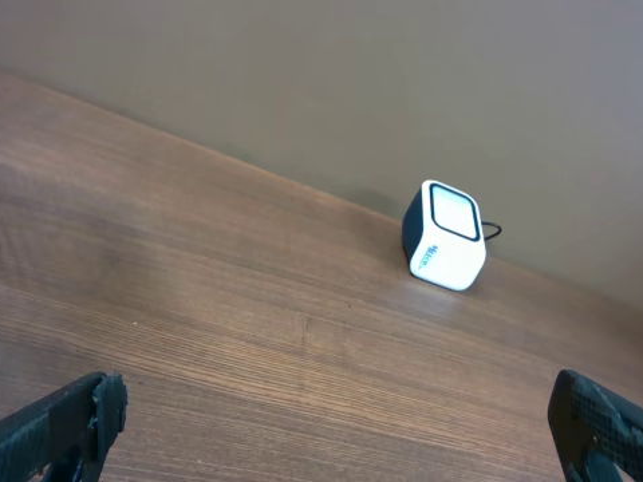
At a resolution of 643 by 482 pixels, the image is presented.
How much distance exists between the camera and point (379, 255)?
0.546m

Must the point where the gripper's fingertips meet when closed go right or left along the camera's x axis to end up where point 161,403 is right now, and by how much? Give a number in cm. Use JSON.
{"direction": "left", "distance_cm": 10.0}

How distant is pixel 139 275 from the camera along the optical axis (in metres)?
0.353

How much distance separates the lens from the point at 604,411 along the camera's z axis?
7.4 cm

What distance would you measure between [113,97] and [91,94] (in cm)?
2.8

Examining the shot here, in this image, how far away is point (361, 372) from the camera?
1.184 feet

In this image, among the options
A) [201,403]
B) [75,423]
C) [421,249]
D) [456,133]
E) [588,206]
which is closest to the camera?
[75,423]

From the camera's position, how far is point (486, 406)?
1.272 feet

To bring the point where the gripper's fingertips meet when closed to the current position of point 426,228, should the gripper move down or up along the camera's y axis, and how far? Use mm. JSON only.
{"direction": "up", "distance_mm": 49}

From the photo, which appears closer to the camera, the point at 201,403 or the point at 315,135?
the point at 201,403

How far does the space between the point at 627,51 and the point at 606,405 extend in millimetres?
658

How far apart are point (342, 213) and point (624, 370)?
430 millimetres

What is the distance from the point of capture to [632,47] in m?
0.552

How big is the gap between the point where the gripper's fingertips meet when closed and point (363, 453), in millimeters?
233

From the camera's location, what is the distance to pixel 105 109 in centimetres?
58.3

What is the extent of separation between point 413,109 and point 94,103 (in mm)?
431

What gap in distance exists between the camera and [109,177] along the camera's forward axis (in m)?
0.452

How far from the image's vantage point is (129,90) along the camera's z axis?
584mm

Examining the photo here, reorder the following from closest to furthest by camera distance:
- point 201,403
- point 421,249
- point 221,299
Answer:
point 201,403 < point 221,299 < point 421,249

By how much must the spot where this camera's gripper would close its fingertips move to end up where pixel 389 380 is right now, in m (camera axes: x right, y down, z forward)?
(0.056, 0.085, 0.271)

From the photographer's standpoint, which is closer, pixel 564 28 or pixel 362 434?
pixel 362 434

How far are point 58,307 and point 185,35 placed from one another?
39.4 centimetres

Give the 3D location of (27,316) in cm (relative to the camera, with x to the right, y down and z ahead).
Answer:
(-18.9, 4.9, 28.2)

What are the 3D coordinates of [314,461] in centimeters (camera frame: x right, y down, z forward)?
(-0.4, 14.2, 27.8)

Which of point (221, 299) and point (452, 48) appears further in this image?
point (452, 48)

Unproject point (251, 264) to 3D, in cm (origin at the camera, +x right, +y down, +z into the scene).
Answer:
(-6.8, 2.3, 42.4)

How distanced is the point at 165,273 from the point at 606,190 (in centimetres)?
65.3
